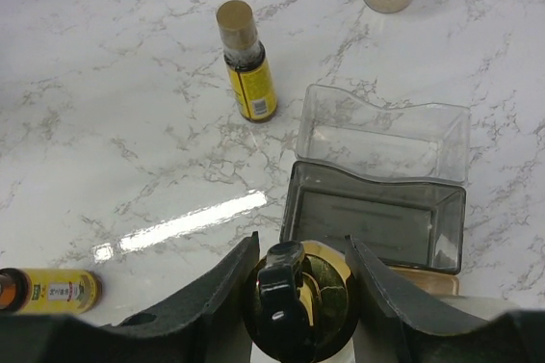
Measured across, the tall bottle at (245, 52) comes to 1.4 in.
